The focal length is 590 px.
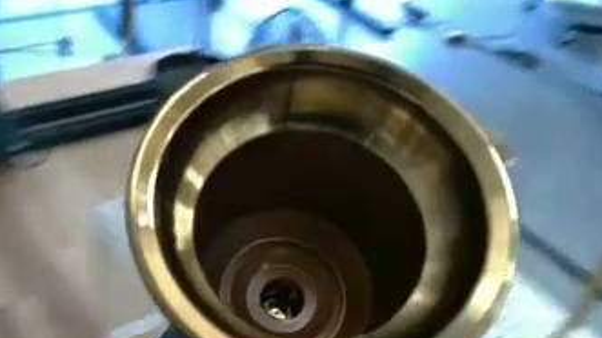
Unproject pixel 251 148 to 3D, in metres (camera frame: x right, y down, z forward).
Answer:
(-0.006, -0.003, 0.073)

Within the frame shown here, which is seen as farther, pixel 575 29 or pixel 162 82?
pixel 575 29

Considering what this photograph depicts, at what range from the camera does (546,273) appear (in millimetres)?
2058

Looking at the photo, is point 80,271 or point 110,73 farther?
point 110,73

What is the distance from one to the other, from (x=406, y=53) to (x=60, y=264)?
2.922 m

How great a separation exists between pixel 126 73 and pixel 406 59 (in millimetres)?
2537

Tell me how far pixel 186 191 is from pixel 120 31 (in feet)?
9.731

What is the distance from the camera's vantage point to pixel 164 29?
3008 millimetres

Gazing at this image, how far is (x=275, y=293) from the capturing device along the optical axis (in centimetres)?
8.4

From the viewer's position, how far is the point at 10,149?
660 millimetres

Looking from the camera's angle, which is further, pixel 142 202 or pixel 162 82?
pixel 162 82

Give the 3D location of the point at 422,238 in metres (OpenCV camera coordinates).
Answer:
(0.013, 0.008, 0.068)

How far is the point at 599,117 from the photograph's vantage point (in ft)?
9.947

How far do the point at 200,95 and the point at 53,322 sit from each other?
507 millimetres

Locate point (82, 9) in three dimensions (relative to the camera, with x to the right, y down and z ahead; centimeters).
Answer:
(-114.1, -83.5, 298.4)

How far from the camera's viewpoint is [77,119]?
29.35 inches

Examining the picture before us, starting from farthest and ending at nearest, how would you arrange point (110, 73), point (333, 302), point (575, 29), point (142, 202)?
point (575, 29) > point (110, 73) > point (333, 302) > point (142, 202)

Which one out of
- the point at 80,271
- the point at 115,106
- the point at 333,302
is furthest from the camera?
the point at 115,106

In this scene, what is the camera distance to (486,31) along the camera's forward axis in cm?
362.0

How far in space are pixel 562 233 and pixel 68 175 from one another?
6.529 ft

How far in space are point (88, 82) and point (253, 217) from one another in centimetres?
82.1

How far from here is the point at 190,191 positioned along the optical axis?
0.067m

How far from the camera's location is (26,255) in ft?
1.823
